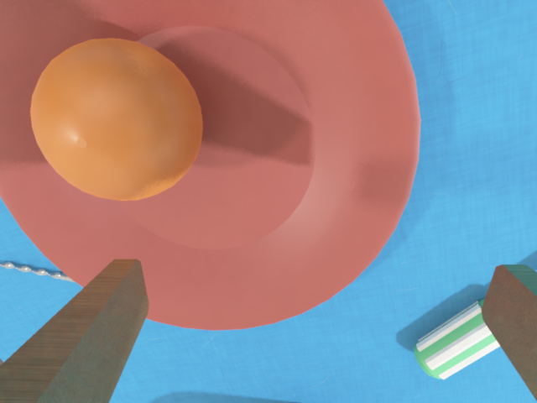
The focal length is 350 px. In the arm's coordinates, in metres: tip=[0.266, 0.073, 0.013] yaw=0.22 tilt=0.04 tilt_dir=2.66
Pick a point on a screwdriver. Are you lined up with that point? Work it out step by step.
Screwdriver: at (455, 343)
Going straight down, the gripper lands at: (304, 180)
Error right in the image ≈ 0.081 m
Error up in the image ≈ -0.084 m
Image right, in the arm's axes = (cos(yaw), sin(yaw)) = (cos(0.22), sin(0.22)) = (0.976, 0.218)
Image up, in the arm's axes = (-sin(yaw), cos(yaw)) = (-0.218, 0.976)
Move = error right × image right + error up × image up = 0.081 × (0.976, 0.218) + (-0.084) × (-0.218, 0.976) = (0.097, -0.064) m
Goal = tip + move = (0.266, 0.073) + (0.097, -0.064) = (0.363, 0.009) m
Length of the move = √(0.097² + (-0.064)²) = 0.116 m
Lined up (within 0.02 m)? 0.116 ≥ 0.02, so no
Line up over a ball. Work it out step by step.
Ball: at (117, 119)
Going straight down, the gripper lands at: (304, 180)
Error right in the image ≈ -0.058 m
Error up in the image ≈ 0.039 m
Image right, in the arm's axes = (cos(yaw), sin(yaw)) = (cos(0.22), sin(0.22)) = (0.976, 0.218)
Image up, in the arm's axes = (-sin(yaw), cos(yaw)) = (-0.218, 0.976)
Move = error right × image right + error up × image up = -0.058 × (0.976, 0.218) + 0.039 × (-0.218, 0.976) = (-0.065, 0.025) m
Goal = tip + move = (0.266, 0.073) + (-0.065, 0.025) = (0.201, 0.098) m
Length of the move = √((-0.065)² + 0.025²) = 0.070 m
Lined up already (within 0.02 m)? 0.070 ≥ 0.02, so no
